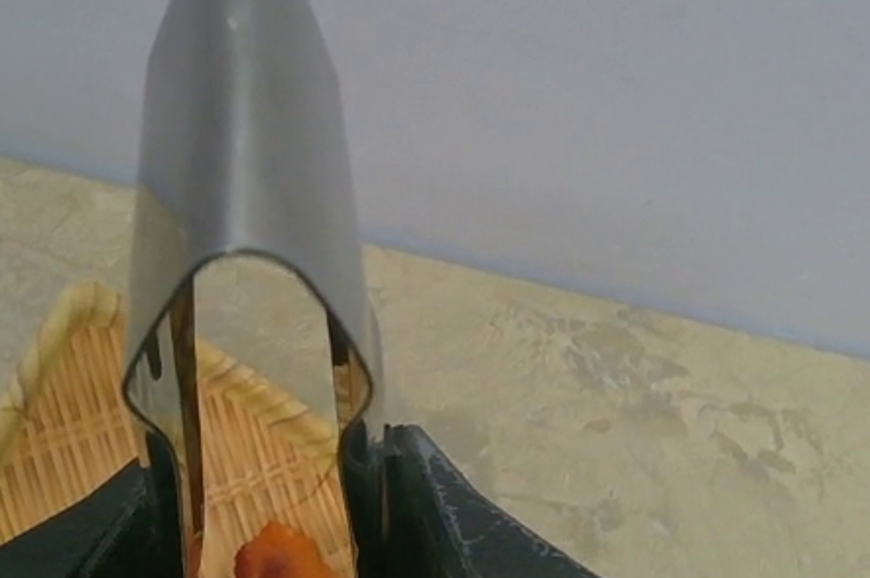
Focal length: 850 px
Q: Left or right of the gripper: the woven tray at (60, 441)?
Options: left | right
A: left
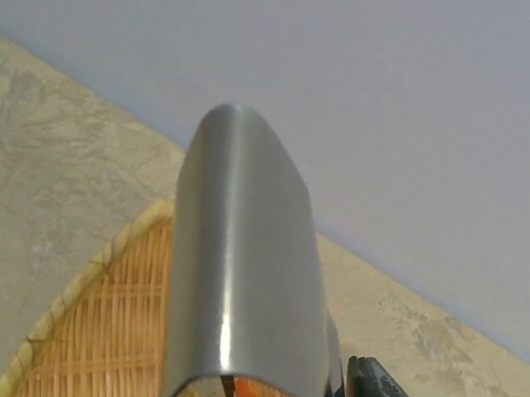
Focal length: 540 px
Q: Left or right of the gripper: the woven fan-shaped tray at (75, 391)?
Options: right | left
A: left
